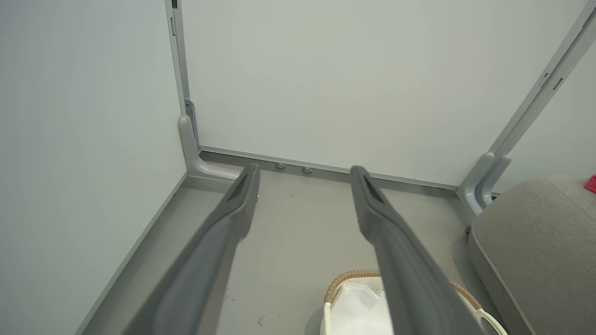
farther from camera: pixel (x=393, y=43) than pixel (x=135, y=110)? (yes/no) Yes.
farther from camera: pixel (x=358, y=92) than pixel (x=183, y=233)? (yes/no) Yes.
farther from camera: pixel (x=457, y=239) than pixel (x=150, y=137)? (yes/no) Yes.
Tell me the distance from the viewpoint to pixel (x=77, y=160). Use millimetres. 283 millimetres.
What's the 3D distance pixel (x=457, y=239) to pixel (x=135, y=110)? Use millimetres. 853 millimetres.
